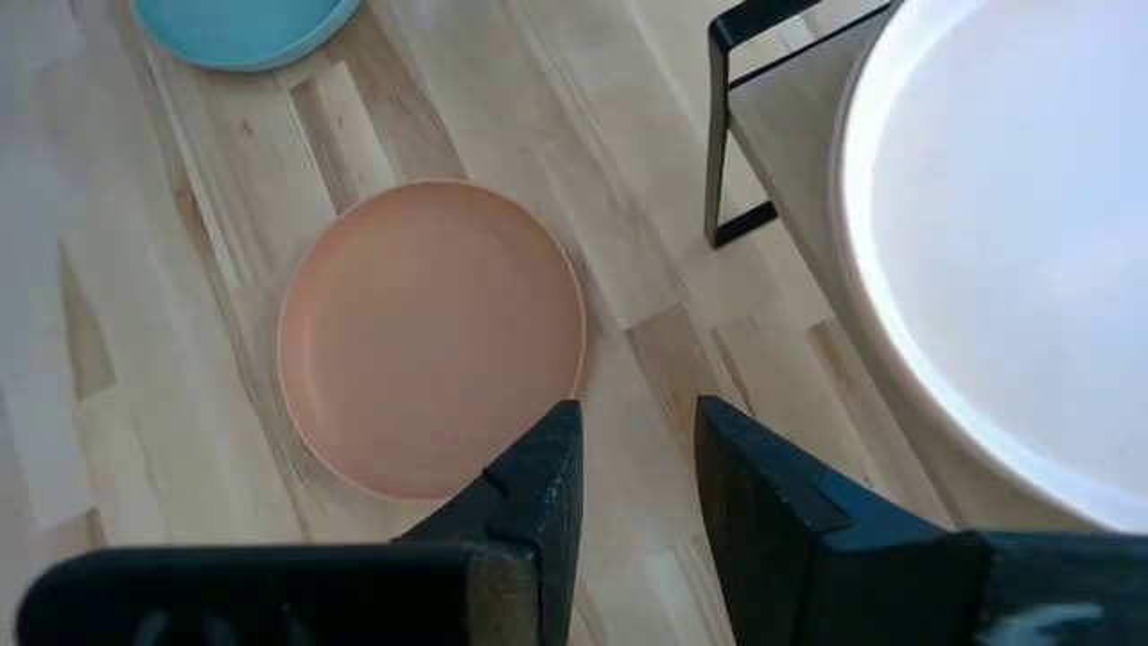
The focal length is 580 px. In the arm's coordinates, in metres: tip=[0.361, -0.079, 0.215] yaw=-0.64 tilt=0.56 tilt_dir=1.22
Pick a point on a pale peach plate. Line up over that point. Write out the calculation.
Pale peach plate: at (433, 320)
Where the gripper would land: (674, 427)
Gap right in the picture ≈ -0.144 m
Gap up in the picture ≈ 0.065 m
Picture right, in the arm's axes = (cos(yaw), sin(yaw)) = (cos(-0.64), sin(-0.64)) = (0.802, -0.597)
Picture up, in the arm's axes = (-sin(yaw), cos(yaw)) = (0.597, 0.802)
Move = gap right × picture right + gap up × picture up = -0.144 × (0.802, -0.597) + 0.065 × (0.597, 0.802) = (-0.077, 0.138) m
New position = tip + move = (0.361, -0.079) + (-0.077, 0.138) = (0.284, 0.059) m
Distance to move = √((-0.077)² + 0.138²) = 0.158 m
Lined up before the move (within 0.02 m)? 0.158 ≥ 0.02, so no
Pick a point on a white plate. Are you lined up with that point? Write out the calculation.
White plate: at (994, 151)
Where the gripper would land: (674, 427)
Gap right in the picture ≈ 0.105 m
Gap up in the picture ≈ 0.083 m
Picture right, in the arm's axes = (cos(yaw), sin(yaw)) = (cos(-0.64), sin(-0.64)) = (0.802, -0.597)
Picture up, in the arm's axes = (-sin(yaw), cos(yaw)) = (0.597, 0.802)
Move = gap right × picture right + gap up × picture up = 0.105 × (0.802, -0.597) + 0.083 × (0.597, 0.802) = (0.134, 0.004) m
New position = tip + move = (0.361, -0.079) + (0.134, 0.004) = (0.495, -0.075) m
Distance to move = √(0.134² + 0.004²) = 0.134 m
Lined up (within 0.02 m)? 0.134 ≥ 0.02, so no
